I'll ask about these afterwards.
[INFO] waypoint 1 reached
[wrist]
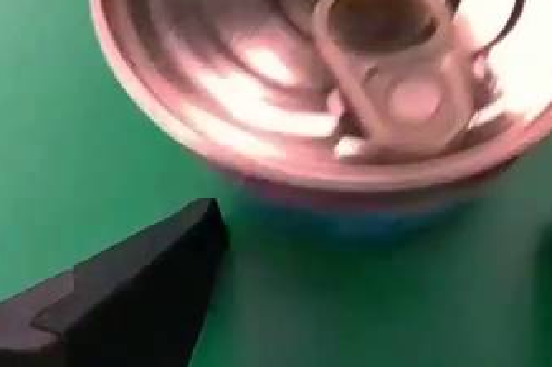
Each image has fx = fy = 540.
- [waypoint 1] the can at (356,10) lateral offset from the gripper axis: left 0.3 inches
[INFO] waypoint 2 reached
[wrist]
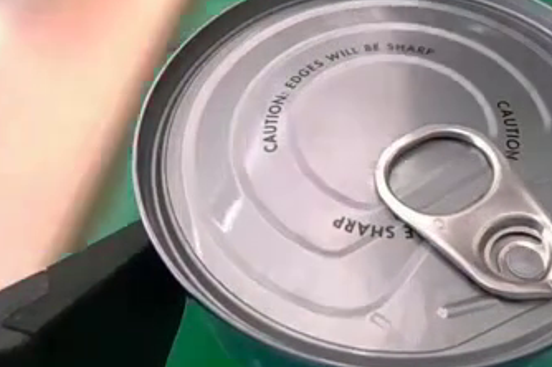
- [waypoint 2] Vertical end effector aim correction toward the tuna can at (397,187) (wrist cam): up
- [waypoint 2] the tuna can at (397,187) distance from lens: 3.1 inches
